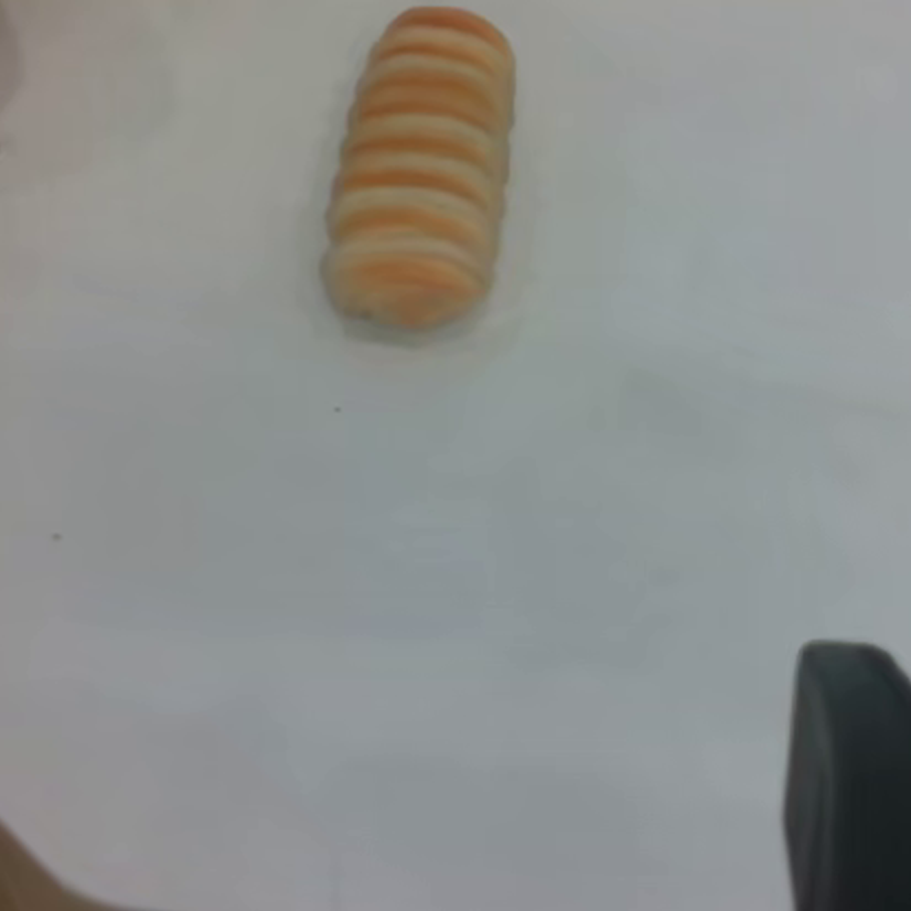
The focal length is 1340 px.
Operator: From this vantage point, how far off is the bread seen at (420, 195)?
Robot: About 48.5 cm.
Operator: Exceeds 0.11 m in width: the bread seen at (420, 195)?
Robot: No.
